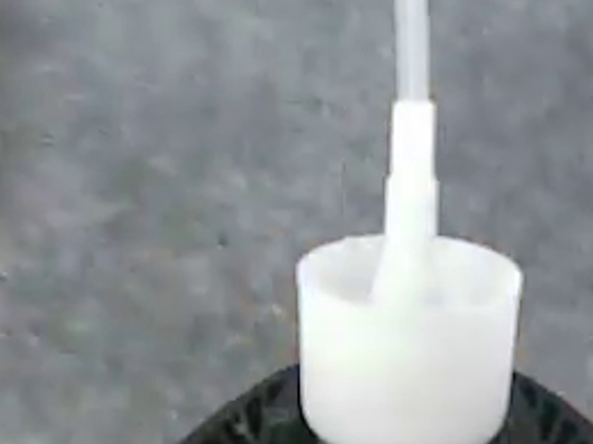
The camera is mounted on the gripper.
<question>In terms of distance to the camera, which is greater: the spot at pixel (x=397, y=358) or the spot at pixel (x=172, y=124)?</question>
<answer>the spot at pixel (x=172, y=124)</answer>
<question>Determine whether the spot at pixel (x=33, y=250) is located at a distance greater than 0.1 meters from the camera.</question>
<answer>yes</answer>
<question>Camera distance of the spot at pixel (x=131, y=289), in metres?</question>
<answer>about 0.254 meters</answer>
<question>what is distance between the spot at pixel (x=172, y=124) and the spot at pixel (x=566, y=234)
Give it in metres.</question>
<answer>about 0.102 meters</answer>
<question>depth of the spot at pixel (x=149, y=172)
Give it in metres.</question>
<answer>about 0.255 meters</answer>
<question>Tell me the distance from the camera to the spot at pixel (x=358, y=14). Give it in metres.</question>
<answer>about 0.257 meters</answer>
